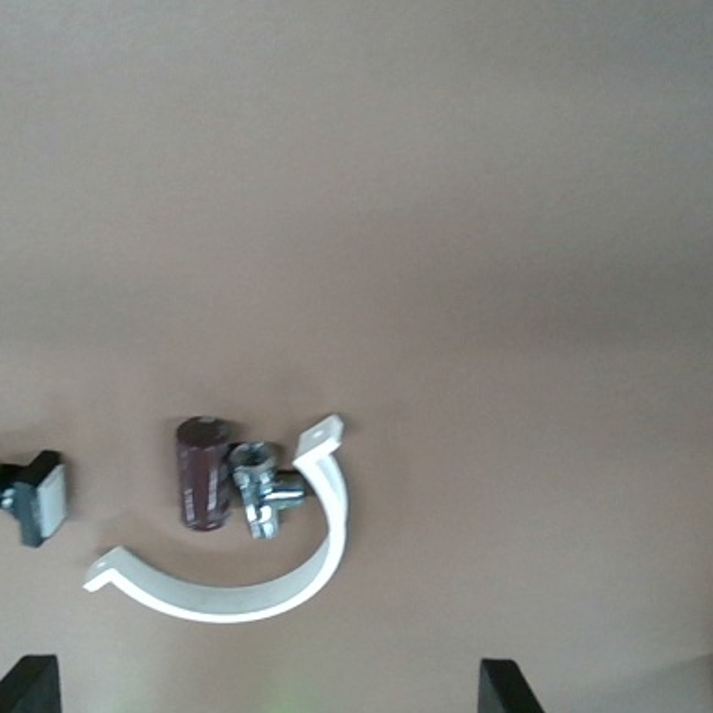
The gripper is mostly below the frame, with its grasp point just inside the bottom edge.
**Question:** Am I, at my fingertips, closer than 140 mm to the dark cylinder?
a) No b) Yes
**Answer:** a)

